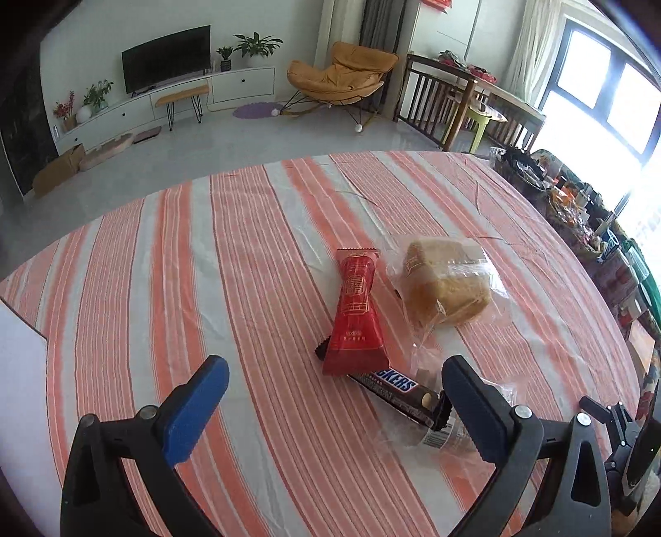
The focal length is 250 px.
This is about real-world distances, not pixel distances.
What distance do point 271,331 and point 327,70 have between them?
2.112 meters

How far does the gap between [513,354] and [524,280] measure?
4.92 inches

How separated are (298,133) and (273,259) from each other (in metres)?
1.632

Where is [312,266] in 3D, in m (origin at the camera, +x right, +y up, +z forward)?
(-0.021, 0.016, 0.245)

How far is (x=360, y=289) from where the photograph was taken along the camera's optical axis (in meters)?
0.198

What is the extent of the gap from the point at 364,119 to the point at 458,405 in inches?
87.43

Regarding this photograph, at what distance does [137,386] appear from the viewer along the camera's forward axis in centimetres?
15.4

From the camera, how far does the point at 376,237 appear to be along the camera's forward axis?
0.278 m

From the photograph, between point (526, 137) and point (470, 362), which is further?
point (526, 137)

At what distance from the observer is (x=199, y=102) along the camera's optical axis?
5.158 ft

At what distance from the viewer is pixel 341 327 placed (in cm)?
18.0

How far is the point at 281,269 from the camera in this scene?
24.0 cm

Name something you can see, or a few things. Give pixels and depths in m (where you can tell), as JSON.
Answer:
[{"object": "red packet", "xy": [356, 318], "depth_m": 0.182}, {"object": "white board", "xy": [21, 413]}, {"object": "striped tablecloth", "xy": [256, 256], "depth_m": 0.244}, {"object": "bagged bread loaf", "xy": [446, 285], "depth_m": 0.191}]

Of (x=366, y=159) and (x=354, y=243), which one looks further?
(x=366, y=159)

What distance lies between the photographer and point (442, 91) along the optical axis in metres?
1.337

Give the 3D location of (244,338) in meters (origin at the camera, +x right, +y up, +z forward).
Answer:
(-0.073, -0.046, 0.196)

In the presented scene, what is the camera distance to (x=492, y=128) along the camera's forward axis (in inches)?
82.24
